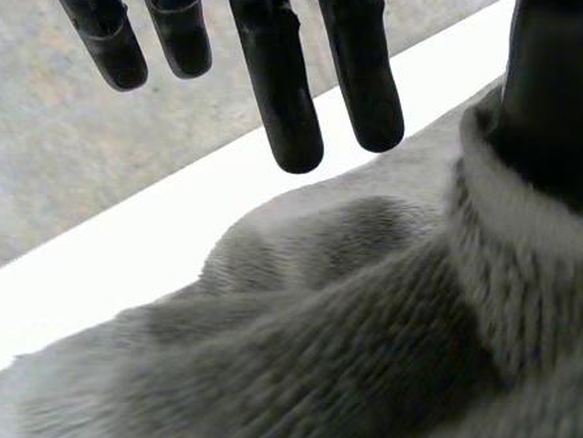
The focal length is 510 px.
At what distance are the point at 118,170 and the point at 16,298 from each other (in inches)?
7.74

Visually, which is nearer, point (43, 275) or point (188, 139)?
point (43, 275)

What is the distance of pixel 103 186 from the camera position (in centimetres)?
65.2

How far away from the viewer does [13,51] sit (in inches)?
23.18

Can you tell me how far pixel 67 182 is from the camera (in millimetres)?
640

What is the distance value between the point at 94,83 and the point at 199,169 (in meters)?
0.15

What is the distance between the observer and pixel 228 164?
60.2cm

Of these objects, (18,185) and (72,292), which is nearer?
(72,292)

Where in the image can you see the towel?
(313, 399)

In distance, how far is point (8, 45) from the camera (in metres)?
0.58

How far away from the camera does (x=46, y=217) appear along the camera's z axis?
64.5 centimetres

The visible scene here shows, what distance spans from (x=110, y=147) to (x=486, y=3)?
1.818 ft

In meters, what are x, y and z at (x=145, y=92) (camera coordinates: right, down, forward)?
(-0.174, -0.153, 0.635)

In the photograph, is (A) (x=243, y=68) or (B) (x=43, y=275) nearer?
(B) (x=43, y=275)

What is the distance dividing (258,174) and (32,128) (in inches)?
11.15

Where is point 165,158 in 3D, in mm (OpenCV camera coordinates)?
(-157, -76, 662)

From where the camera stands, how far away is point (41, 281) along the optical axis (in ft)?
1.74

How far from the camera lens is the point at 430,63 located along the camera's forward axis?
1.963ft
